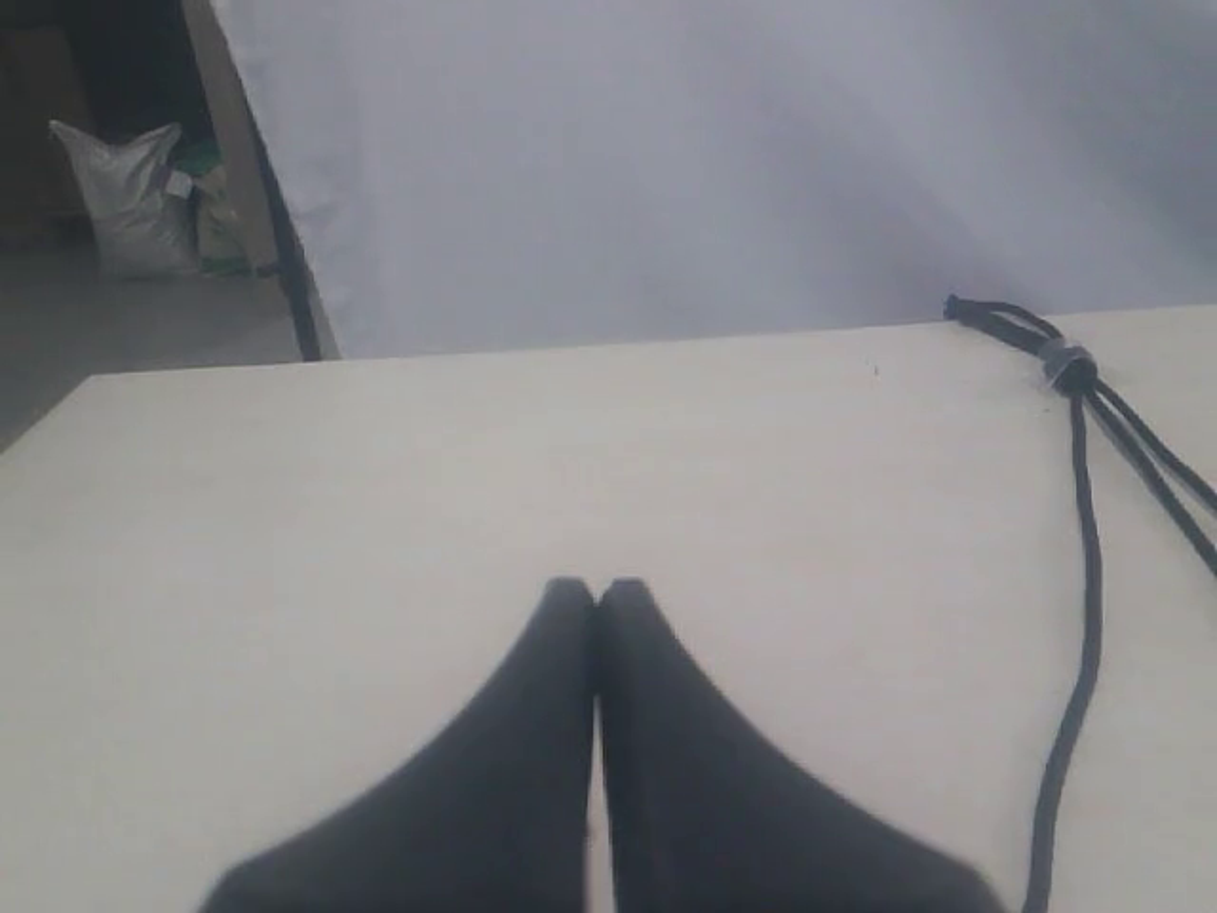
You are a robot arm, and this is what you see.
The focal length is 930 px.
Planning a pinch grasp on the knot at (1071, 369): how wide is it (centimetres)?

3.0 centimetres

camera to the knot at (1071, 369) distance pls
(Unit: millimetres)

540 millimetres

